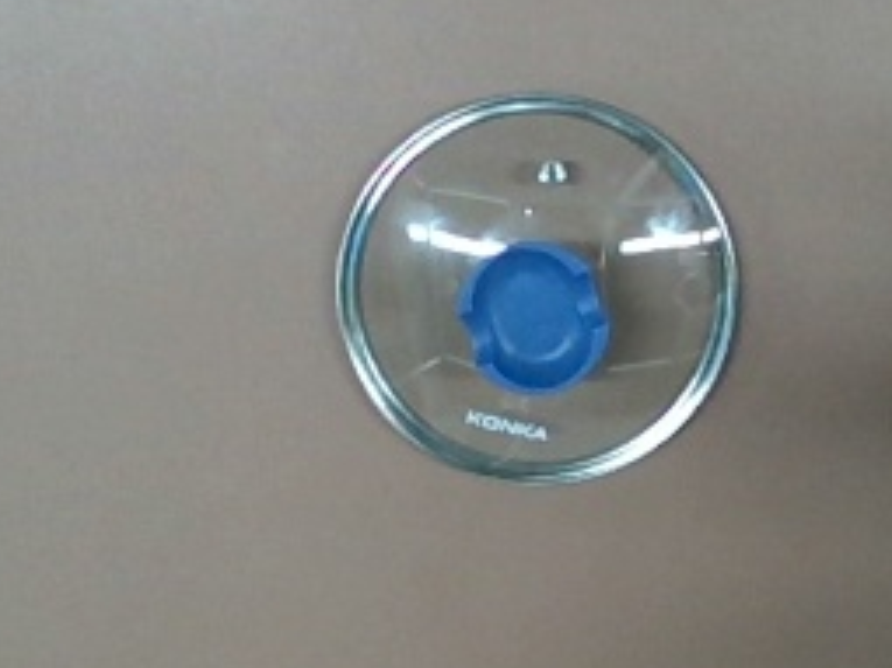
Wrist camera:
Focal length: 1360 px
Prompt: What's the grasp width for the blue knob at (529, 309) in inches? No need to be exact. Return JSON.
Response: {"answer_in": 2}

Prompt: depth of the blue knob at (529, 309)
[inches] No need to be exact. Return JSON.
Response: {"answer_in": 21}

